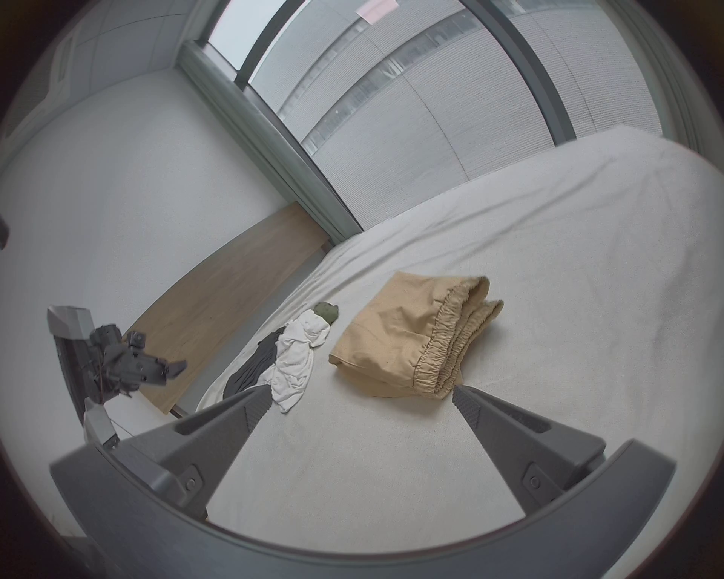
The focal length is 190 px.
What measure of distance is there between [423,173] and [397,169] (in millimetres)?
160

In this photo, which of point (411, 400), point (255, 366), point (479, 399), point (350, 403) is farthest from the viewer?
point (255, 366)

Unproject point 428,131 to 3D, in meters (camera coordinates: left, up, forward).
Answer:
(-0.359, 0.854, 0.834)

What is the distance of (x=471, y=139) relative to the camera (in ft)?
2.52

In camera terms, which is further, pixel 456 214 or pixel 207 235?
pixel 207 235

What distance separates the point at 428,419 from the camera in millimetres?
194

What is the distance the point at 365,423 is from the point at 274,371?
320 mm

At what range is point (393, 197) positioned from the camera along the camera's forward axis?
3.828 ft

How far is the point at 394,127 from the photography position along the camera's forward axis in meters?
0.89

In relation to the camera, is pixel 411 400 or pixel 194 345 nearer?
pixel 411 400

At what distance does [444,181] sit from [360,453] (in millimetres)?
1217

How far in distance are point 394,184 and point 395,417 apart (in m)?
1.22

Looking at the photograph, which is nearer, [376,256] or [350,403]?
[350,403]

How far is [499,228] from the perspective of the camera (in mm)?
366

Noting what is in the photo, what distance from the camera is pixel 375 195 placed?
121.3 centimetres

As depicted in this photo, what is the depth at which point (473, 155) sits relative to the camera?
813 millimetres

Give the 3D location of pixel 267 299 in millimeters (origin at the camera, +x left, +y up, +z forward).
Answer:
(541, -45, 1062)

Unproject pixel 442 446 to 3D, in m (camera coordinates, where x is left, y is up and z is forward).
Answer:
(-0.084, -0.161, 0.161)

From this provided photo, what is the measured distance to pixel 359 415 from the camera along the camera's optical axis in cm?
25.7

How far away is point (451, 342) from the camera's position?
7.89 inches

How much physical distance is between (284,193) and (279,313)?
920 mm

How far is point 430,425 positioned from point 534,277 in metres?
0.25

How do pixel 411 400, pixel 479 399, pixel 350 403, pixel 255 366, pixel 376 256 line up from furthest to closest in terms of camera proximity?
1. pixel 376 256
2. pixel 255 366
3. pixel 350 403
4. pixel 411 400
5. pixel 479 399
